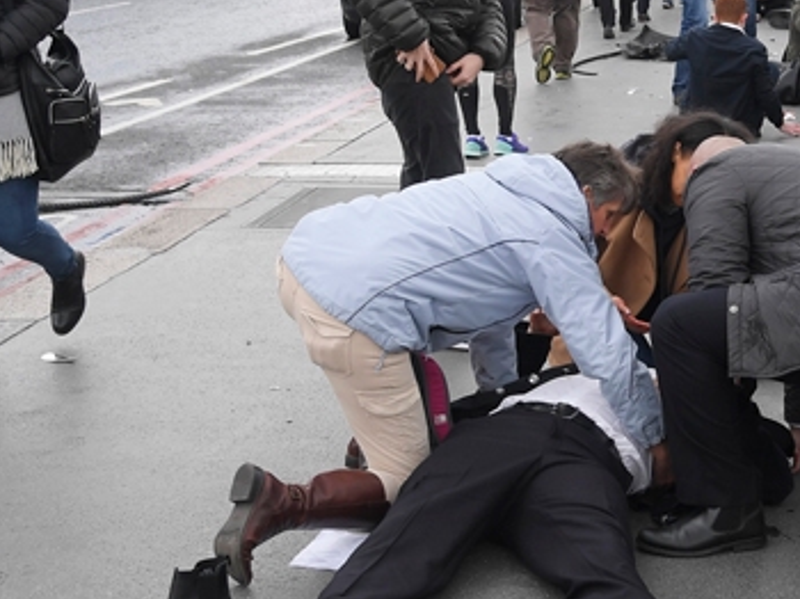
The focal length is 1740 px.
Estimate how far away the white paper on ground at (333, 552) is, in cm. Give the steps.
Endpoints: (289, 565), (367, 533)
True size ≈ 20.1 cm
Apparent size = √((367 - 289)² + (565 - 533)²) = 84 px
Depth = focal length · true size / apparent size = 1740 · 20.1 / 84 = 416.4 cm
